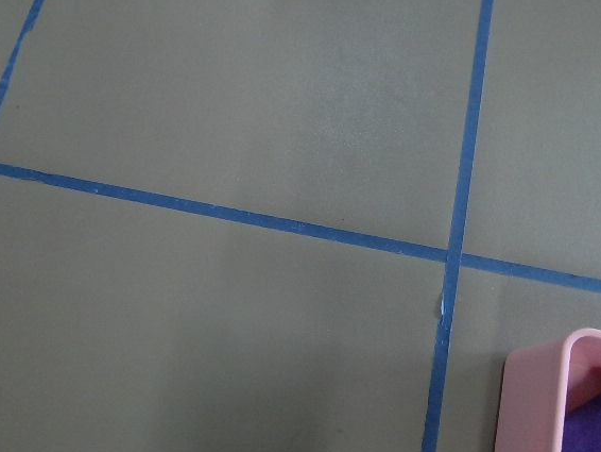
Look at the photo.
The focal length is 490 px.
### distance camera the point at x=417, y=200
Estimated at 15.4 inches.

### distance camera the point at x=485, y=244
Estimated at 15.0 inches.

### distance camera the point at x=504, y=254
Estimated at 15.0 inches.

